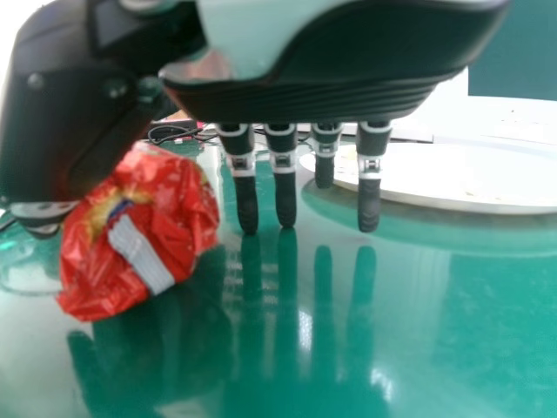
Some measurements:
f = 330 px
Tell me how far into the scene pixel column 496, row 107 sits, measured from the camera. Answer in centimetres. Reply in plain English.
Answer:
Seen from the camera, pixel column 496, row 107 lies at a depth of 51.5 centimetres.
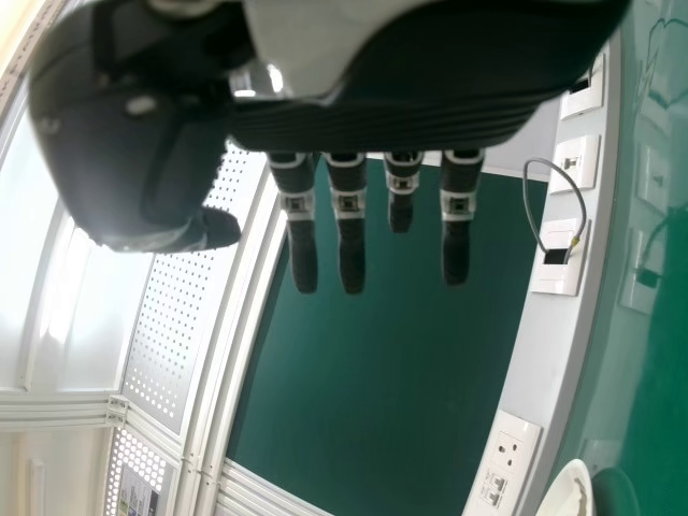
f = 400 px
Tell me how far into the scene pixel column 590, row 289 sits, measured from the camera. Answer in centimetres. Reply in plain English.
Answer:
Seen from the camera, pixel column 590, row 289 lies at a depth of 47.4 centimetres.
